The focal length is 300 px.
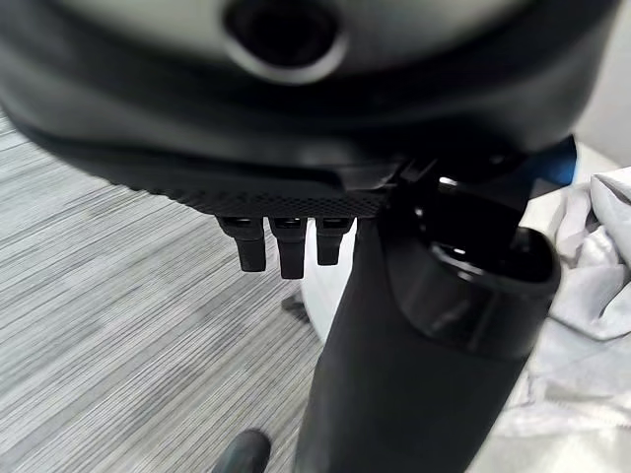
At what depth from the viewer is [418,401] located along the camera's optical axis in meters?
0.076

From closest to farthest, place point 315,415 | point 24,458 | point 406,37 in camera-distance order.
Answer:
point 406,37
point 315,415
point 24,458

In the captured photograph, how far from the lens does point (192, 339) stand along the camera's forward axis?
61.9cm

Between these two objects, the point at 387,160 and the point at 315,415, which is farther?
the point at 315,415

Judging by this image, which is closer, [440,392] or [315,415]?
[440,392]

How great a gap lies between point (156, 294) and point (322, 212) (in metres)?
0.698

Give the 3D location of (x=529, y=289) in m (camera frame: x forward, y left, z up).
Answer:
(0.064, -0.042, -0.009)

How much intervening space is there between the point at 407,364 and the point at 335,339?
0.028 meters

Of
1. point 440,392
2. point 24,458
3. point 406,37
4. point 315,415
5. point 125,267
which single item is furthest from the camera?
point 125,267

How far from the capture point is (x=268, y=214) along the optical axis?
0.083m

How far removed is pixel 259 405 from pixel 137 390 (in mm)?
229

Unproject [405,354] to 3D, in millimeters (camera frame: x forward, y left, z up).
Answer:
(74, -19, -26)

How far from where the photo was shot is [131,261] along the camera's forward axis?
687mm

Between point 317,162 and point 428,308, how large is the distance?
41 mm

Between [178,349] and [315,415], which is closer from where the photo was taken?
[315,415]

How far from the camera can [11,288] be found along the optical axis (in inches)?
24.38

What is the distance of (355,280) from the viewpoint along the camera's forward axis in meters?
0.086

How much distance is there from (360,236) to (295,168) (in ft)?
0.104

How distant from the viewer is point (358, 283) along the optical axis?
8.5cm

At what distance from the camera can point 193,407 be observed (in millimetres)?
561

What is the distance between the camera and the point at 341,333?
0.302ft

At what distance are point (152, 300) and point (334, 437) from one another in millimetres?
678

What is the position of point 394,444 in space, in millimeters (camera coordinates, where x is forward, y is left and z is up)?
(83, -18, -54)
